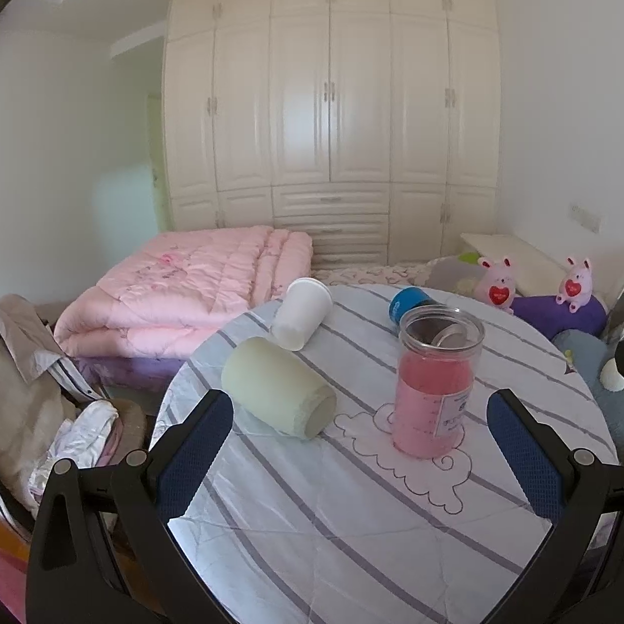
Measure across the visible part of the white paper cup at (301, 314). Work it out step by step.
Real size ≈ 6.0 cm
Edges: (281, 304), (320, 324)
Size in the image = sqrt((320 - 281)^2 + (324 - 304)^2) = 44 px
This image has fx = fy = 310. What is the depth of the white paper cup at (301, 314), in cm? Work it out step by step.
Depth = focal length * real size / size in the image = 310 * 6.0 / 44 = 42.3 cm
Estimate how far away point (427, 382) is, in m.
0.223
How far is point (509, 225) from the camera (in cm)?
185.1
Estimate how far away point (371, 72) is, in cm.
157.9
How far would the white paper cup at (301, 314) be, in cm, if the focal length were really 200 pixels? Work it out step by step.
Depth = focal length * real size / size in the image = 200 * 6.0 / 44 = 27.3 cm
